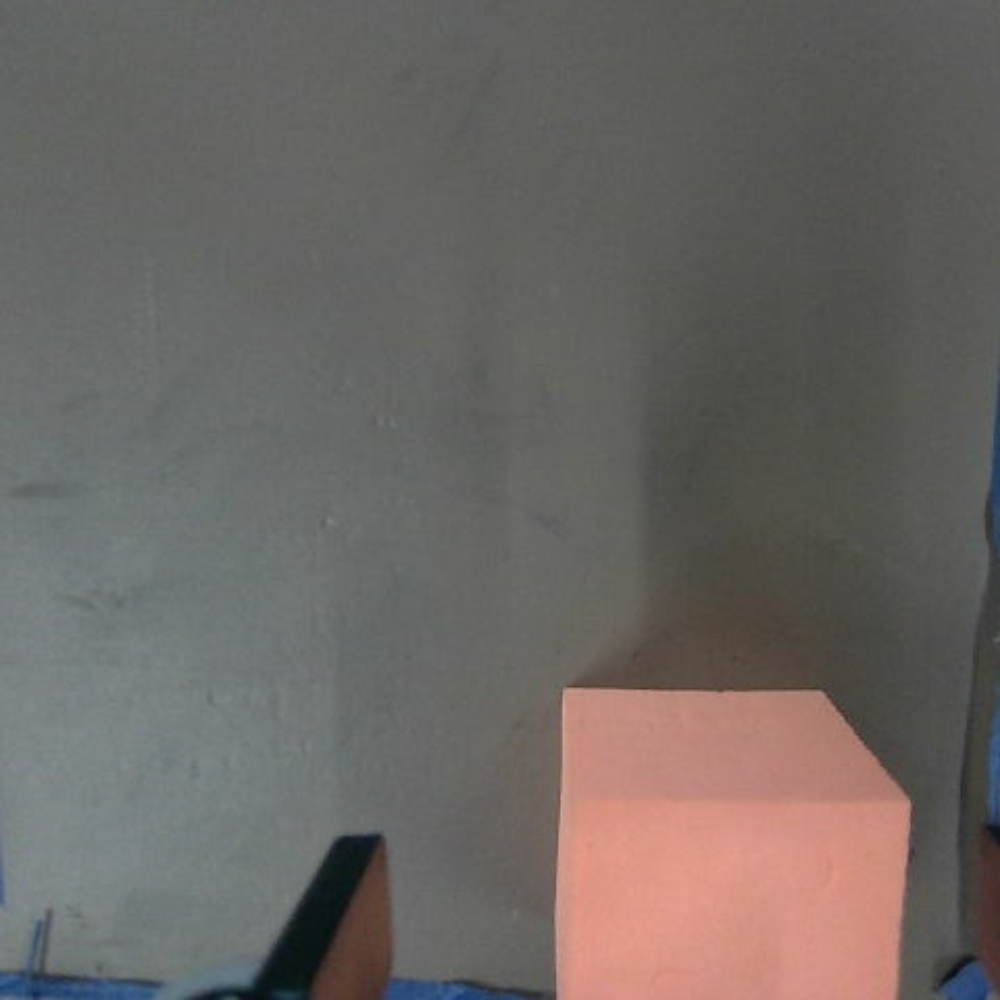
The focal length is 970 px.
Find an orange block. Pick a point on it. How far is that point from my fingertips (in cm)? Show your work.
Where the fingertips would meet: pixel (676, 851), depth ≈ 16.0 cm
Orange block: pixel (736, 832), depth ≈ 16.7 cm
Forward = object depth − fingertip depth = 16.7 − 16.0 = 0.7 cm
Right of the fingertips ≈ 1.1 cm
Down from the fingertips ≈ -0.1 cm
Straight-line distance = √(forward² + right² + down²) = √(0.7² + 1.1² + (-0.1)²) = 1.3 cm
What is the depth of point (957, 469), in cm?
22.2
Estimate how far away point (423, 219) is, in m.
0.207
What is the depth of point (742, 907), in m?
0.169
